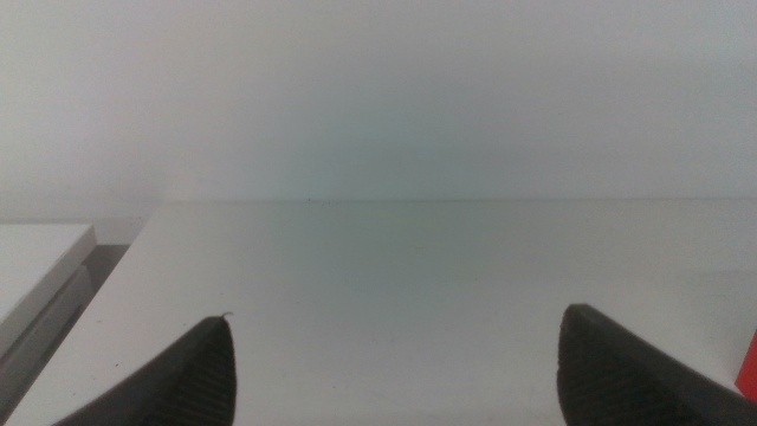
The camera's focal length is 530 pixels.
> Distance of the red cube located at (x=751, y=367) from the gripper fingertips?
13.6 inches.
